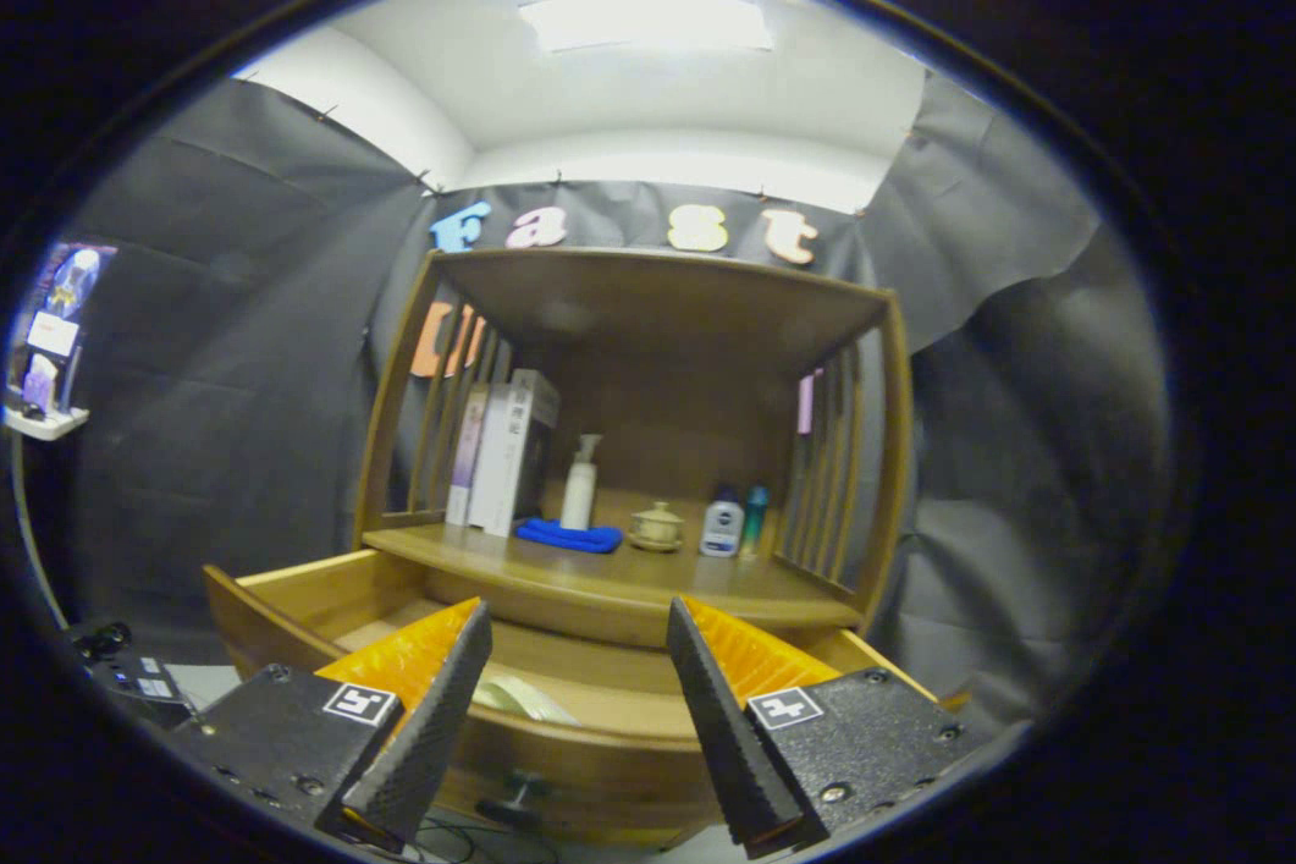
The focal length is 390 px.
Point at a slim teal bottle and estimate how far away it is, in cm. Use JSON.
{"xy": [754, 516], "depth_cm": 60.6}
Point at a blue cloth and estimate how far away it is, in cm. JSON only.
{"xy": [568, 535], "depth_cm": 52.7}
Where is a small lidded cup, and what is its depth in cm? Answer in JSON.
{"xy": [656, 526], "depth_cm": 57.9}
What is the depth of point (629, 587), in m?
0.37
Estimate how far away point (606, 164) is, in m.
1.25
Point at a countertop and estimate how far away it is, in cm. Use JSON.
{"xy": [606, 581], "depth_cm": 38.3}
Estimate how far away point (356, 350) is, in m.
1.13
